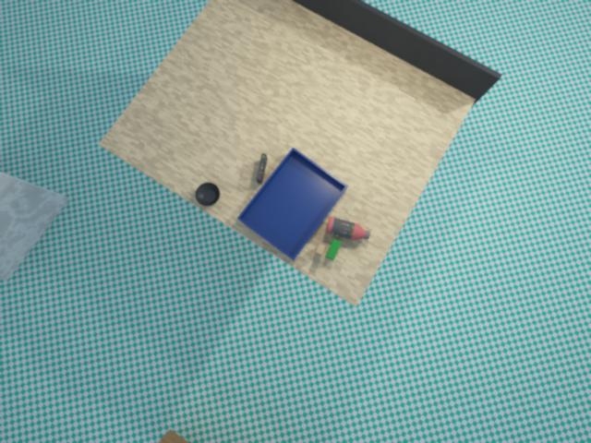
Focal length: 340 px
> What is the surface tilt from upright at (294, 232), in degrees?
90°.
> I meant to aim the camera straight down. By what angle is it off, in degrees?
10°.
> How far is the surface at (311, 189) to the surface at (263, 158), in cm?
20.1 cm.
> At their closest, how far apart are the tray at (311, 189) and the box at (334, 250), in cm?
6.5 cm.
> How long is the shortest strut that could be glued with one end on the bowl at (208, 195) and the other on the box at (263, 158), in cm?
13.3 cm.
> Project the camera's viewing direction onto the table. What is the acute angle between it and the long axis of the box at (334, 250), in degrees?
25°.
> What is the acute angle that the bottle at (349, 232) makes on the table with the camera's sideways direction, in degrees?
15°.
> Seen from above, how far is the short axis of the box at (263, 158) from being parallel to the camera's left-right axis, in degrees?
12°.
